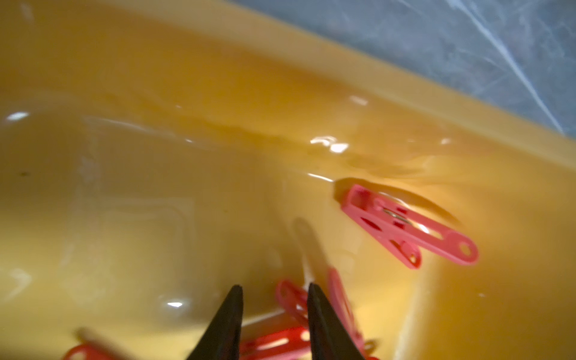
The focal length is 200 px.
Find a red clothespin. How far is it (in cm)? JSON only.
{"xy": [387, 219], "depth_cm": 9.3}
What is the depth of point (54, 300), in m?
0.09
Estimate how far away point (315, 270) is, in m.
0.10
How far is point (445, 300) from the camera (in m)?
0.11
